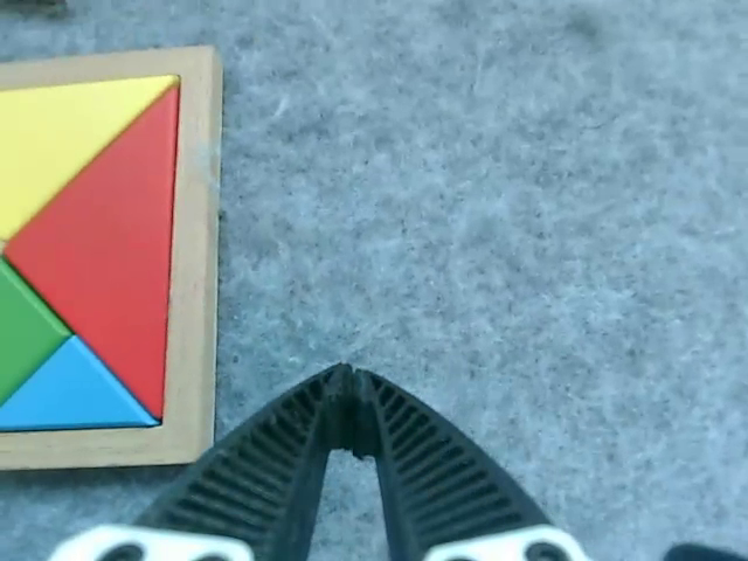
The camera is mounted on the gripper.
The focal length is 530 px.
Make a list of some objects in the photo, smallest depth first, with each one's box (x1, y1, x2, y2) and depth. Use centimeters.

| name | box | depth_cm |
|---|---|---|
| black plastic part | [137, 365, 549, 561] | 8.7 |
| blue triangle block | [0, 335, 159, 431] | 13.3 |
| green block | [0, 258, 71, 404] | 13.7 |
| red triangle block | [5, 86, 179, 418] | 14.1 |
| wooden tangram puzzle | [0, 47, 222, 469] | 14.7 |
| yellow triangle block | [0, 76, 179, 241] | 15.0 |

